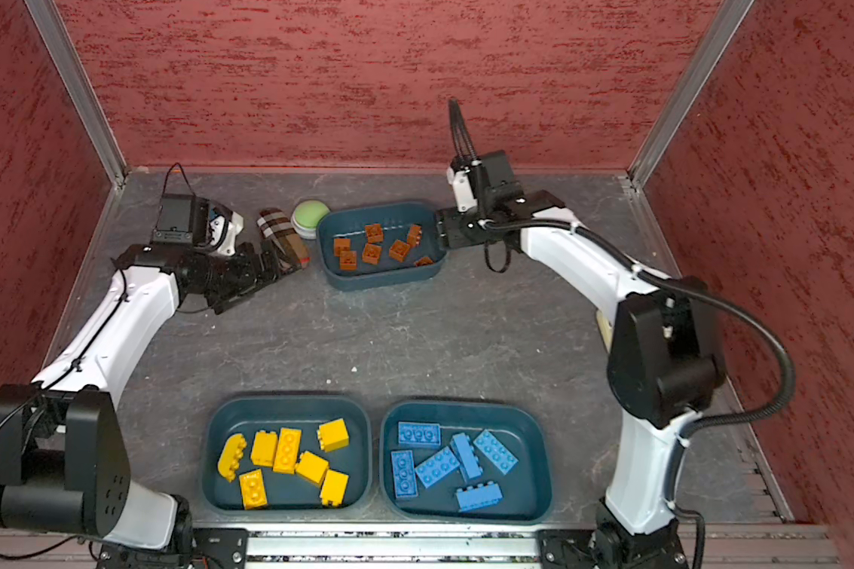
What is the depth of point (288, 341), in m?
0.975
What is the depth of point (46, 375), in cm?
46.1
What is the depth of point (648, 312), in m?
0.515
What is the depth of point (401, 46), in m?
1.029
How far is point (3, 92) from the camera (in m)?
0.875
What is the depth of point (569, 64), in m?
1.069
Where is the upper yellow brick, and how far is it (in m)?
(254, 495), 0.794 m
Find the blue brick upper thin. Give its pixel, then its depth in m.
(422, 432), 0.849 m
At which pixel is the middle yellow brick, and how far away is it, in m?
(311, 468), 0.809 m
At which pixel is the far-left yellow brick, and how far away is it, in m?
(229, 458), 0.815 m
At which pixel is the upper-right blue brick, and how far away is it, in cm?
(467, 460), 81.6 cm
